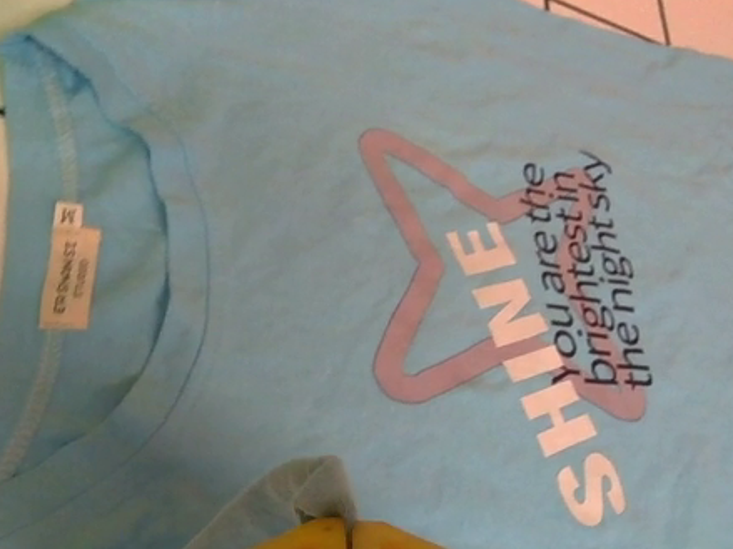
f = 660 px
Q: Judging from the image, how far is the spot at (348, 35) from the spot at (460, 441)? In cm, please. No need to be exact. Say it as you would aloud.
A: Twenty-one centimetres.
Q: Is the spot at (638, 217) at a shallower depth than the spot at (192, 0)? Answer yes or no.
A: No.
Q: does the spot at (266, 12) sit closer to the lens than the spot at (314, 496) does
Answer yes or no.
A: No.
